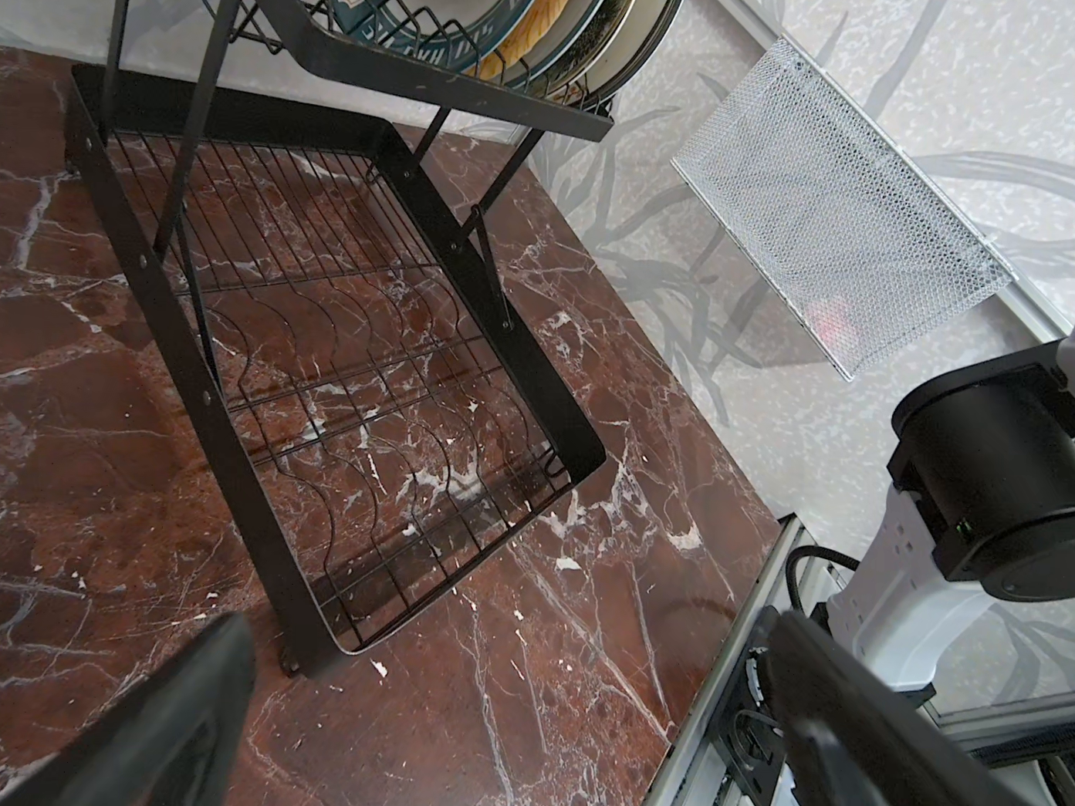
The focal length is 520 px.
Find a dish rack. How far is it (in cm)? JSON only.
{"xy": [393, 430], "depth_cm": 43.0}
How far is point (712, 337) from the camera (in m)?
0.81
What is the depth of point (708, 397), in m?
0.83
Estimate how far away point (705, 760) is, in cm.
43.1
